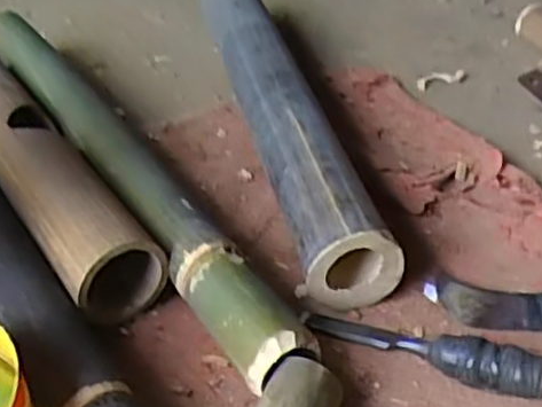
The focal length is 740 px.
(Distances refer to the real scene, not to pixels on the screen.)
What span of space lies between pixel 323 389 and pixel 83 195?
26.2 cm

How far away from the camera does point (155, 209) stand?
64.8 centimetres

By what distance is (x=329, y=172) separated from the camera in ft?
2.10

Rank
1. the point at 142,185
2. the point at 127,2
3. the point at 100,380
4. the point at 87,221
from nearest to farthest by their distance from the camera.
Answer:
the point at 100,380, the point at 87,221, the point at 142,185, the point at 127,2

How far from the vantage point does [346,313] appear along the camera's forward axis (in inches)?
24.24

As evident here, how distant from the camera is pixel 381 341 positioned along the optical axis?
591 mm

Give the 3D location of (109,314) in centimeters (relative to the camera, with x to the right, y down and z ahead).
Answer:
(-13.1, 9.1, 60.5)

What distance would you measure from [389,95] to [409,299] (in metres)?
0.35

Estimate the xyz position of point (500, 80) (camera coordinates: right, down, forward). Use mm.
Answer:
(297, -159, 948)

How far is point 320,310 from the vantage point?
0.62 meters

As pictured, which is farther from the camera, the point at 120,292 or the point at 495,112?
the point at 495,112

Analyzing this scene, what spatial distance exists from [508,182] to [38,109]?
19.30 inches

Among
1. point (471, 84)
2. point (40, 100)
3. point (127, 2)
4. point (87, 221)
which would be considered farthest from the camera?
point (127, 2)

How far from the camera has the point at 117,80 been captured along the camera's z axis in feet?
3.20

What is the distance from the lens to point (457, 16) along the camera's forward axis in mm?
1095

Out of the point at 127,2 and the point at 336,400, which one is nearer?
the point at 336,400

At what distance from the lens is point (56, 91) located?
31.28 inches

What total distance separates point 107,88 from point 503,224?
0.53 meters

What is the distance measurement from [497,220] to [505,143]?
15.0 centimetres

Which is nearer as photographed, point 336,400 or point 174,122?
point 336,400

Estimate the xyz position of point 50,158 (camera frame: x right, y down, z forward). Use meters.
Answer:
(-0.198, -0.040, 0.670)

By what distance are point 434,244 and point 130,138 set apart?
1.050 ft

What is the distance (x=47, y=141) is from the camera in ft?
2.29
